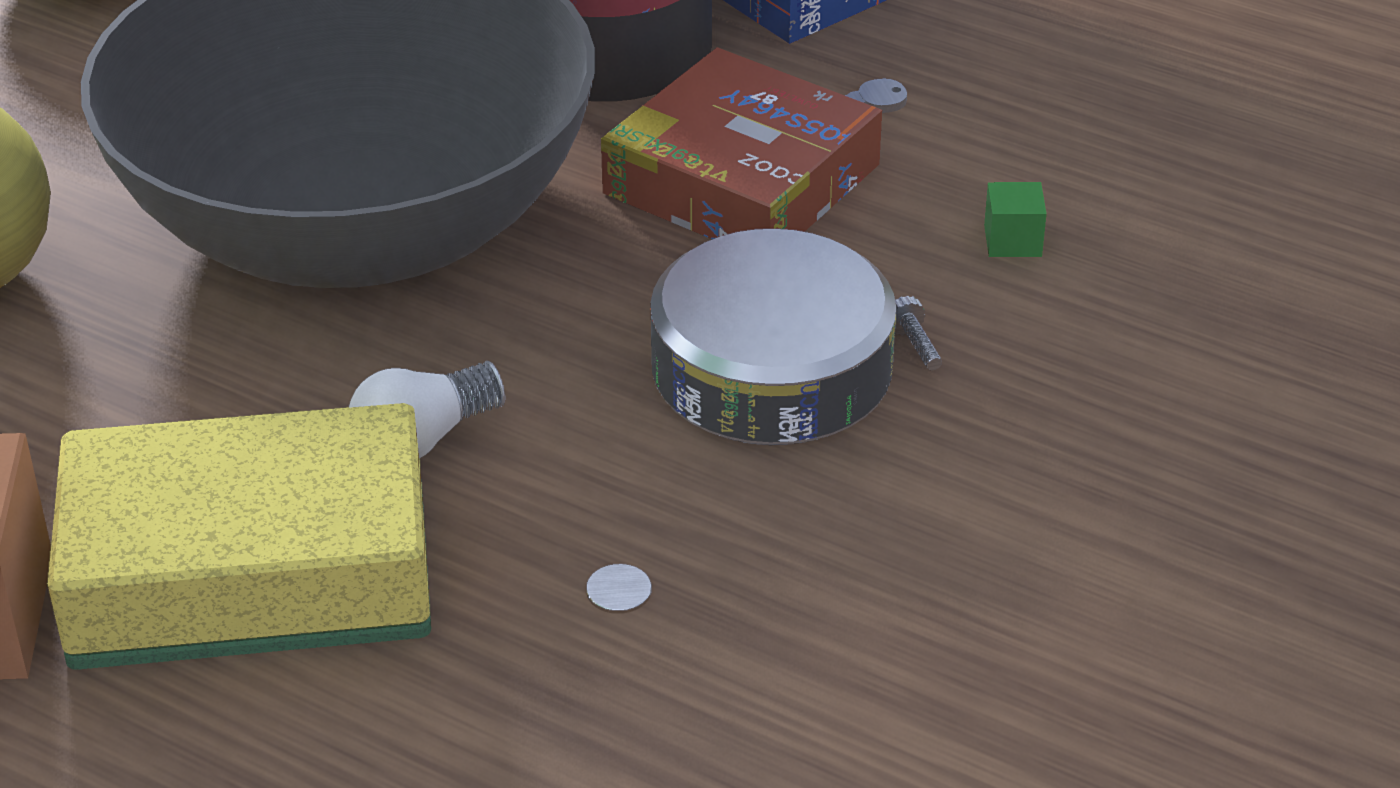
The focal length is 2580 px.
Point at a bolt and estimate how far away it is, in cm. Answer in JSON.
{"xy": [912, 327], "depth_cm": 91.6}
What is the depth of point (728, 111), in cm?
98.9
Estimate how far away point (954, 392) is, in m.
0.904
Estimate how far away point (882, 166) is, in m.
1.008
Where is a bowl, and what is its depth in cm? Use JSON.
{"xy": [338, 126], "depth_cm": 101.7}
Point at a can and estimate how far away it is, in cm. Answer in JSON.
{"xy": [772, 336], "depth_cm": 87.2}
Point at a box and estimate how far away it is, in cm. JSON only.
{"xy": [740, 149], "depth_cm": 97.0}
